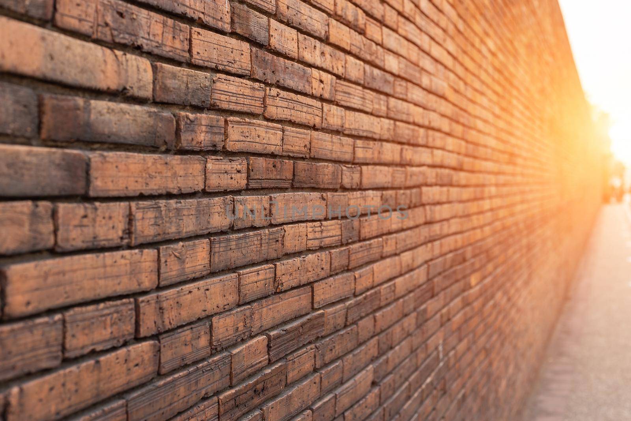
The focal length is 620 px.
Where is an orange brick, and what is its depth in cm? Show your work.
Location: (143, 173)
Opposite edges: (90, 173), (202, 173)
Span in the image = 202 - 90 = 112 px
Real span ~ 16.3 cm
Depth = focal length * real span / span in the image = 620 * 16.3 / 112 = 90.2 cm
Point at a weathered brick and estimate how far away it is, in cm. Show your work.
Location: (104, 122)
Opposite edges: (42, 115), (175, 129)
Span in the image = sqrt((175 - 42)**2 + (129 - 115)**2) = 134 px
Real span ~ 18.2 cm
Depth = focal length * real span / span in the image = 620 * 18.2 / 134 = 84.2 cm
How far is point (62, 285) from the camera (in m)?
0.808
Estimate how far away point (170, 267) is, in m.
0.948
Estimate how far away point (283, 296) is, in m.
1.199
